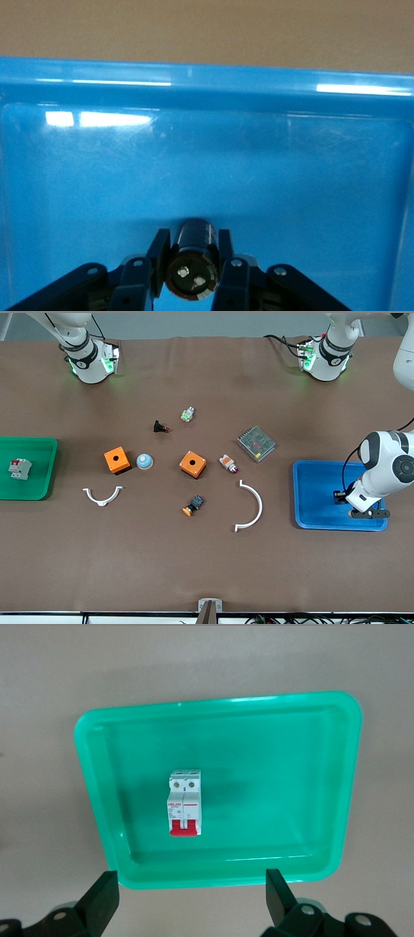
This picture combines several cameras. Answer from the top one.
Would you say the spot at (309, 95) or the capacitor at (192, 257) is farther from the camera?
=> The spot at (309, 95).
i need the depth for the spot at (314, 233)
I need it in mm.
=> 183 mm.
does the spot at (343, 110) sit further than 100 mm away from the lens
True or false?
=> True.
How far into the scene is the spot at (240, 274), counting from the camera? I need it in mm.
=> 109 mm.
So how far is the capacitor at (192, 257) from the spot at (374, 10)? I need it in mm.
=> 191 mm.
Compute the depth of the spot at (95, 130) in camera coordinates. I need it in mm.
=> 168 mm.
What depth does the camera see the spot at (326, 288) at? I need it in mm.
=> 190 mm.
Are the camera and the spot at (374, 10) separated by more than 400 mm? True or false?
=> False.
